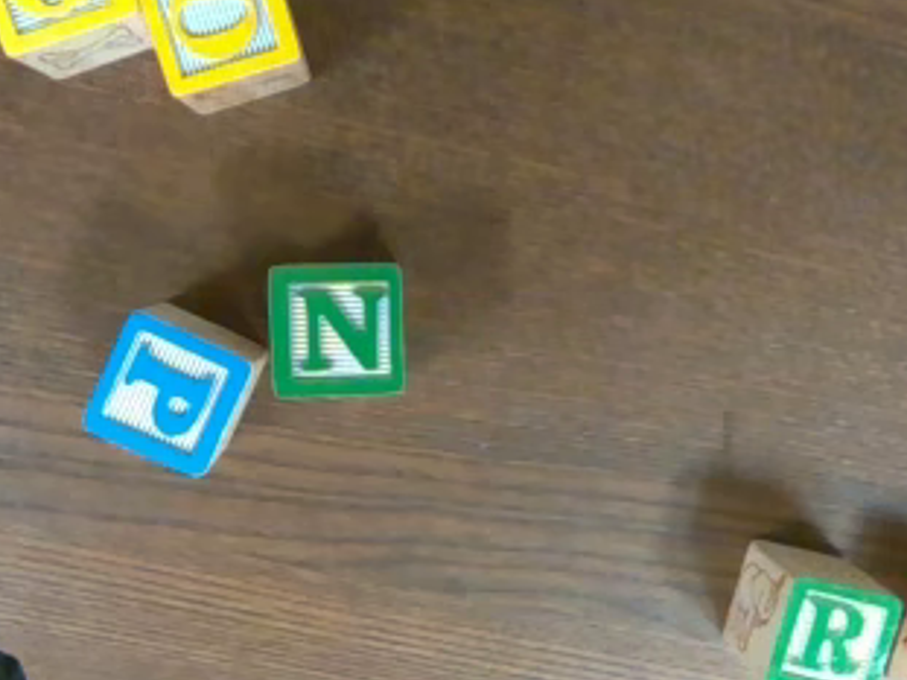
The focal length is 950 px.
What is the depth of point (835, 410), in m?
0.26
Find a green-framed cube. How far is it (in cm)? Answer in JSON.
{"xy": [336, 302], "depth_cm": 21.6}
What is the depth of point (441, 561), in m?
0.26
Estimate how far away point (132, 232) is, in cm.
24.0
